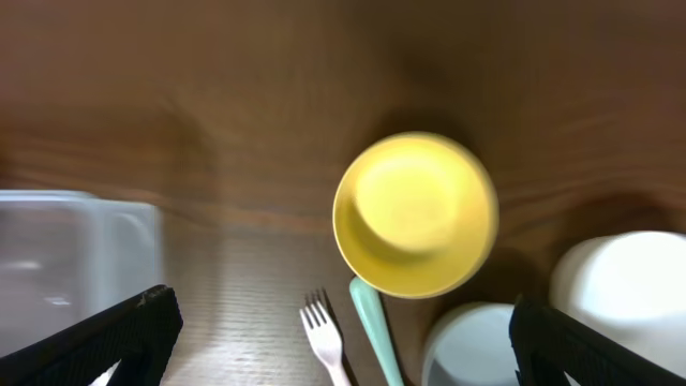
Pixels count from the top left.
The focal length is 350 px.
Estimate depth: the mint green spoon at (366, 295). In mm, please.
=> In this image, the depth of the mint green spoon at (366, 295) is roughly 290 mm.
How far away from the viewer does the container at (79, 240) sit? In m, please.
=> From where the picture was taken, the container at (79, 240) is about 0.289 m away.
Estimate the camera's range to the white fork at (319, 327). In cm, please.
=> The estimated depth of the white fork at (319, 327) from the camera is 29.2 cm.
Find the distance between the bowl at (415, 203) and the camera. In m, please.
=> The bowl at (415, 203) is at a depth of 0.296 m.
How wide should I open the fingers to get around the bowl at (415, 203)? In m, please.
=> From the image, the width of the bowl at (415, 203) is estimated at 0.120 m.
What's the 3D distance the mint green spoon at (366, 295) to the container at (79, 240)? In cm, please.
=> The estimated distance from the container at (79, 240) to the mint green spoon at (366, 295) is 24.5 cm.
